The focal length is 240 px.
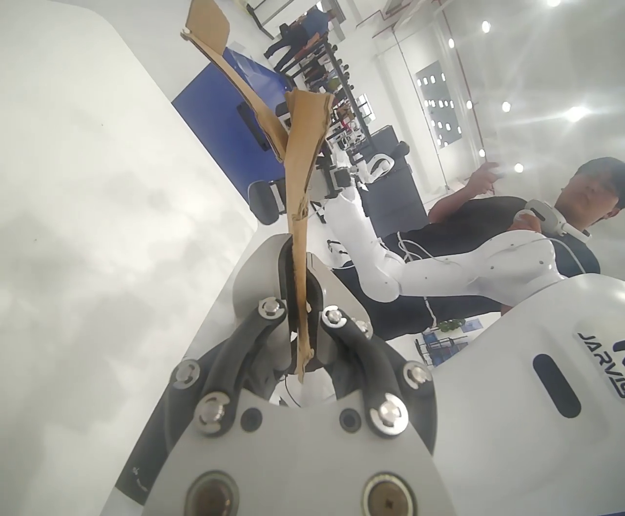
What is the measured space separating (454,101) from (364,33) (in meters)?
2.88

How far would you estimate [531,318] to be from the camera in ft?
0.93

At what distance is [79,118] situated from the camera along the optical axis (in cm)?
33.4

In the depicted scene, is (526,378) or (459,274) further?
(459,274)

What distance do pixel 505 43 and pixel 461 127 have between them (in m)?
2.03

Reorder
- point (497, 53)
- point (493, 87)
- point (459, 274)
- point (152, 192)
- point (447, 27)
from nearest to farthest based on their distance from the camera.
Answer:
point (152, 192) < point (459, 274) < point (497, 53) < point (493, 87) < point (447, 27)

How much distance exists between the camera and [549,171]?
4.06m

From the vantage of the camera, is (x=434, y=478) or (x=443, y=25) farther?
(x=443, y=25)

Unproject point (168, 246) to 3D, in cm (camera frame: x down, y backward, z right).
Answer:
(-2.1, -39.4, -23.1)

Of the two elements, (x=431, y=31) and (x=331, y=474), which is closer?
(x=331, y=474)

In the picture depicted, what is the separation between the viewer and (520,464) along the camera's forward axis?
0.22 m

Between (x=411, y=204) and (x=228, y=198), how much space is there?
3585mm

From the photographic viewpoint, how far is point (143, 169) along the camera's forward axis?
0.41 m

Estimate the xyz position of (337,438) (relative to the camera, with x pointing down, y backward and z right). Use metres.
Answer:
(0.043, -0.054, 0.008)

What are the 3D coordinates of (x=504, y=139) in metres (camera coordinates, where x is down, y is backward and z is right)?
(-2.607, -4.847, 4.428)

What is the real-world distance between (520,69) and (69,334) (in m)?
6.51

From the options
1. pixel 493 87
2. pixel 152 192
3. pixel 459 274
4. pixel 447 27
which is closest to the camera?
pixel 152 192

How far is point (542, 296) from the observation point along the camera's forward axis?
11.60 inches

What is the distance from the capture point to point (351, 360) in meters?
0.08

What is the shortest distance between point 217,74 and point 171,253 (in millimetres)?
545

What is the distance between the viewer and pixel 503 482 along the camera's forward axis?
0.727 feet

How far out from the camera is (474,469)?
0.24 m

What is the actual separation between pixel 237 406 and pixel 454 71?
7.87m
